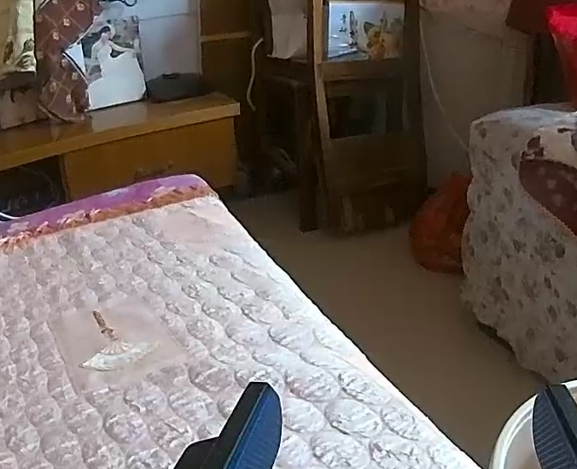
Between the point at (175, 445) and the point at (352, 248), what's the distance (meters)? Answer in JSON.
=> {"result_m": 1.20}
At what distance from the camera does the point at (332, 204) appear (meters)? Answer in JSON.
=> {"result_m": 1.52}
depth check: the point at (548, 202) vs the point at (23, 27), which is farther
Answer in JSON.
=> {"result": "point at (23, 27)"}
